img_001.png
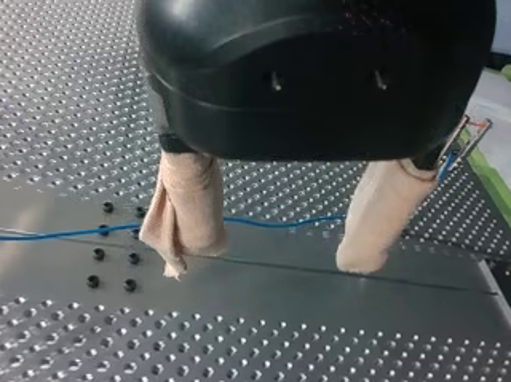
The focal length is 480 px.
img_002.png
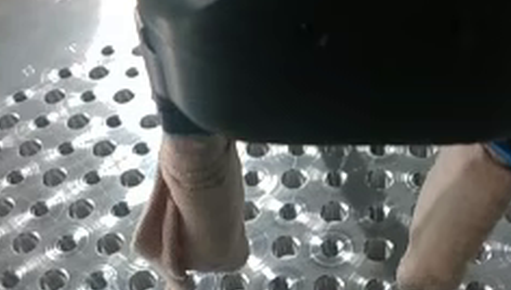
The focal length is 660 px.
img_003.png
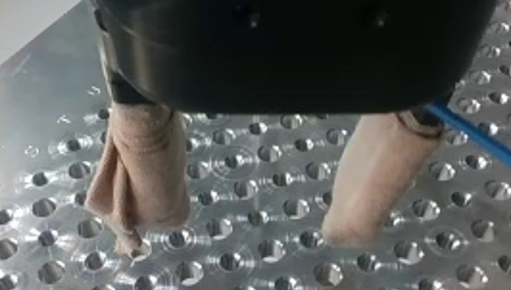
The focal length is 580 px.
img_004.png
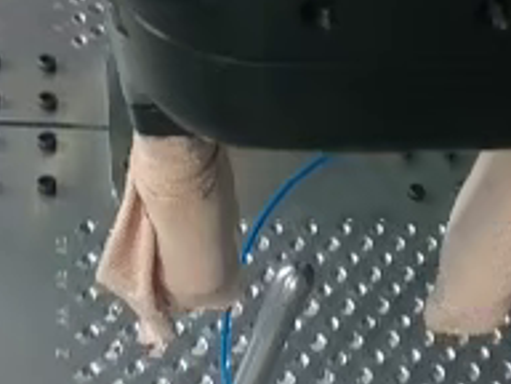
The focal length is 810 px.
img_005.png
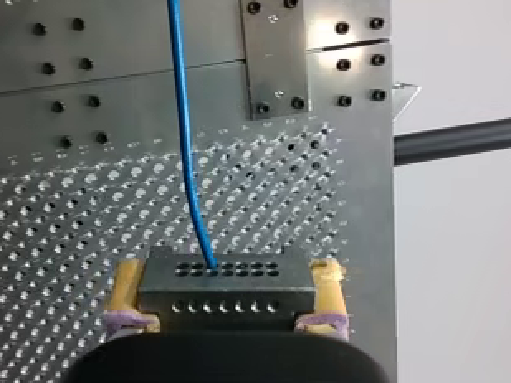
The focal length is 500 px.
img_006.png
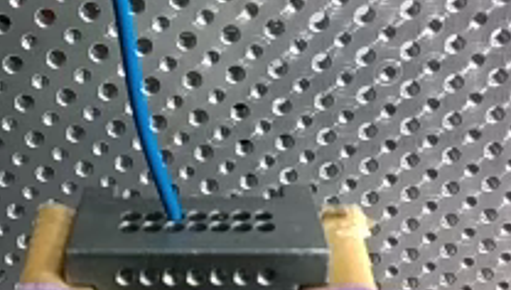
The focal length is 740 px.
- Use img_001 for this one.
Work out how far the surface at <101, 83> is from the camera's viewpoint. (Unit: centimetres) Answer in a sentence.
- The camera is 63.3 cm from the surface at <101, 83>.
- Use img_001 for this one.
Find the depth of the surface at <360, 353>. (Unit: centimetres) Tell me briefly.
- Maybe 43.9 cm.
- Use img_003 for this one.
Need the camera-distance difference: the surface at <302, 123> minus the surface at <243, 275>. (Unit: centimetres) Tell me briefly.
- Just about 4.9 cm.
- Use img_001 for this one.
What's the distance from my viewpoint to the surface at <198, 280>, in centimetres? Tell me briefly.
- Close to 44.7 cm.
